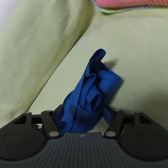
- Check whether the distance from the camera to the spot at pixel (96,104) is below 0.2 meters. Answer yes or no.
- Yes.
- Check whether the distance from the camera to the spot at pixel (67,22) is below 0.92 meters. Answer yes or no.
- Yes.
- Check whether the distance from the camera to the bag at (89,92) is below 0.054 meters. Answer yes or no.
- No.
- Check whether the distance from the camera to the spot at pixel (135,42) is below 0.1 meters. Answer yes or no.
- No.
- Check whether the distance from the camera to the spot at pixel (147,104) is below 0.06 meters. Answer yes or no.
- No.
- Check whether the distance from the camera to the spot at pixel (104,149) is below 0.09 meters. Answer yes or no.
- Yes.
